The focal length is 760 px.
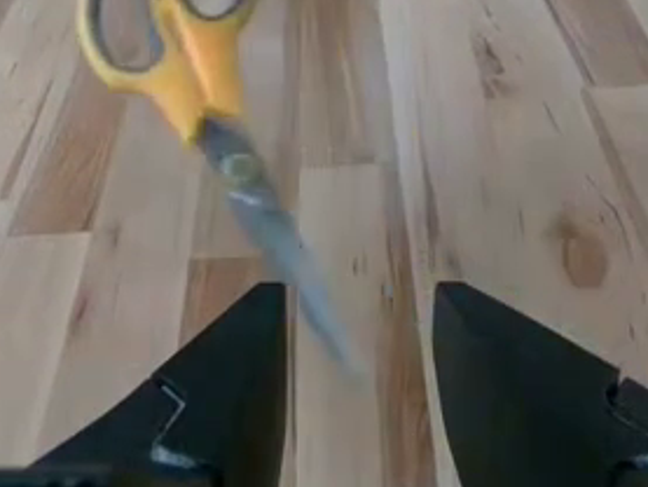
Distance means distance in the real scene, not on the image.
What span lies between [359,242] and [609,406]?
0.776 feet

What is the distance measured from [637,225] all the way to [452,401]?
231mm

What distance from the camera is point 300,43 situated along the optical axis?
40.0cm

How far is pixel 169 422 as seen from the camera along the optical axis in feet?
0.21

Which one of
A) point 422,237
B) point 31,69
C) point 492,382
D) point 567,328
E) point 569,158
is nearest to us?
point 492,382

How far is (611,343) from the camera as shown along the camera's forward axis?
0.880 feet

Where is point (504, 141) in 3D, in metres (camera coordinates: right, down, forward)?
(0.080, -0.046, 0.338)

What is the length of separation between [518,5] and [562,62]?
5.5 cm

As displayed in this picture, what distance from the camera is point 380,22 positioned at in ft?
1.34

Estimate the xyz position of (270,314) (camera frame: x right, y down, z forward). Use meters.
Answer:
(-0.007, 0.008, 0.092)

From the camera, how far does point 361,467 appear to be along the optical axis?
0.25 metres

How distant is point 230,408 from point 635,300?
24.2 centimetres

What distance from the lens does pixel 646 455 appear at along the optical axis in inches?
2.45

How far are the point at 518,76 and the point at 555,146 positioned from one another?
5.2cm

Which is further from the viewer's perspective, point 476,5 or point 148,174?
point 476,5

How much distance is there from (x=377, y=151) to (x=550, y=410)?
0.27 meters

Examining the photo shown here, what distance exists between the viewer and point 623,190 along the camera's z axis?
31.4cm

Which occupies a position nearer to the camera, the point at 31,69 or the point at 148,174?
the point at 148,174

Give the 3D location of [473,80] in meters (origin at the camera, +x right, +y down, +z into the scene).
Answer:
(0.073, -0.080, 0.367)

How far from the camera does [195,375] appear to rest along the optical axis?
75mm

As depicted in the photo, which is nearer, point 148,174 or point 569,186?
point 569,186

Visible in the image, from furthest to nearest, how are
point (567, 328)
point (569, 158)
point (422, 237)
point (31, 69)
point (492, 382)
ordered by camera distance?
point (31, 69)
point (569, 158)
point (422, 237)
point (567, 328)
point (492, 382)

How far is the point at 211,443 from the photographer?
6.2 cm
